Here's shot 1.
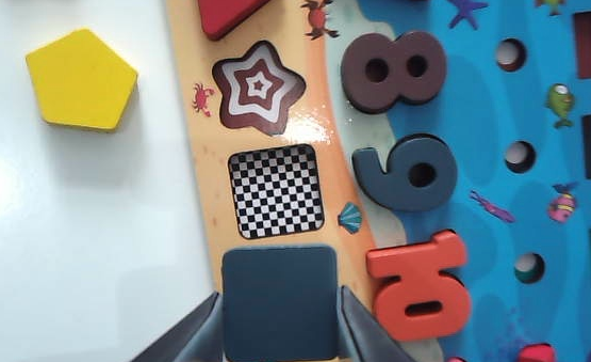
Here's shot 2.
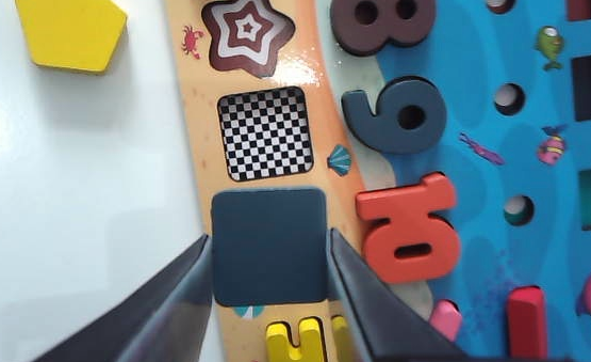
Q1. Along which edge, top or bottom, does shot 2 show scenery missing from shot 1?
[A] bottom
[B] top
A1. [A] bottom

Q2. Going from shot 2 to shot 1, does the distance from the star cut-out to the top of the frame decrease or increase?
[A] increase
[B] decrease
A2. [A] increase

